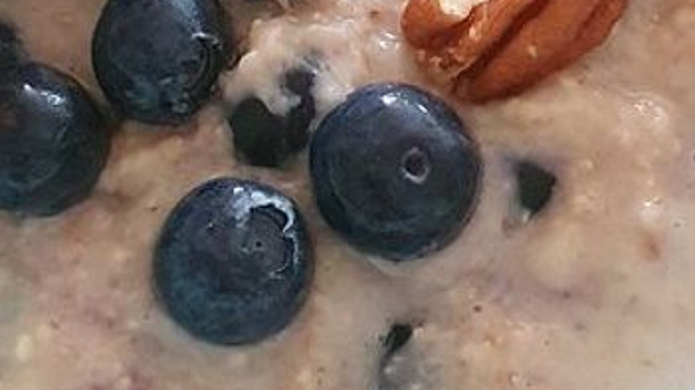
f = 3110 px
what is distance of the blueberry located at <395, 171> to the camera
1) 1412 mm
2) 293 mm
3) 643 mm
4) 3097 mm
2) 293 mm
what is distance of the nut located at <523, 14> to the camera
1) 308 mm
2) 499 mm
1) 308 mm
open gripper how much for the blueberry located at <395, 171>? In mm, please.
17 mm
